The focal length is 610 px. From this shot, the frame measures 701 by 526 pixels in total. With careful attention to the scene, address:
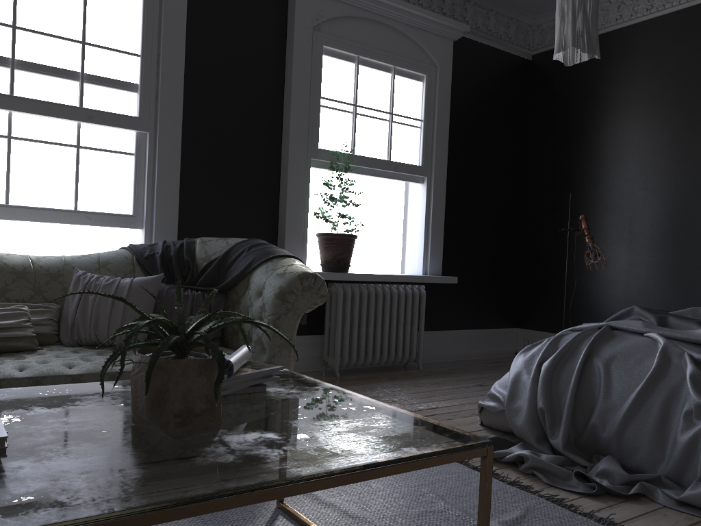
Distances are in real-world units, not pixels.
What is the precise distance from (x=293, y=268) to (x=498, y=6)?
458 centimetres

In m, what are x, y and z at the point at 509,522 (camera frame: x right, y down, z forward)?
(0.63, 0.97, 2.39)

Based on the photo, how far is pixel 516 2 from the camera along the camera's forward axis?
659cm

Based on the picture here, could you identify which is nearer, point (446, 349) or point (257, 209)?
point (257, 209)

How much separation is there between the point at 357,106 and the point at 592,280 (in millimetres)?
3052

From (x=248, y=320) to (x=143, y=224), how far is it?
329 cm

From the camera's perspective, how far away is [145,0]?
4459 millimetres

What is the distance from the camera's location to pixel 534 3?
6.58 m

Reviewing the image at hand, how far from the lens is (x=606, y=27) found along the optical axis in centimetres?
629

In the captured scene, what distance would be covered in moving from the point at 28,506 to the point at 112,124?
12.5ft

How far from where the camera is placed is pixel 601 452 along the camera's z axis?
311cm

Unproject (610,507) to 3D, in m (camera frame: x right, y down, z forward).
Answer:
(1.13, 1.00, 2.63)

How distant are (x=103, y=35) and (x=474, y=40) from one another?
12.8ft

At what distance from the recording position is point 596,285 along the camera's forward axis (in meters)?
6.33

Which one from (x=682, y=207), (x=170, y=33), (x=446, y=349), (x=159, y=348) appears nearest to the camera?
(x=159, y=348)

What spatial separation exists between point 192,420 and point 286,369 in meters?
0.99

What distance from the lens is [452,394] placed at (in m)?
4.82

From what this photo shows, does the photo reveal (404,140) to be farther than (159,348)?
Yes

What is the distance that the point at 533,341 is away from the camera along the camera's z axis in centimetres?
694

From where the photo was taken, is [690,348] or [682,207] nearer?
[690,348]

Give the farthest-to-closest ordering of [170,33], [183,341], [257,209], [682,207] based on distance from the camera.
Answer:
[682,207] > [257,209] > [170,33] > [183,341]

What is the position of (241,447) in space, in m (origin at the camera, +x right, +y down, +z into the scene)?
(-0.25, 0.40, 1.40)

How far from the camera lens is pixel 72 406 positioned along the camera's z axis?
170cm
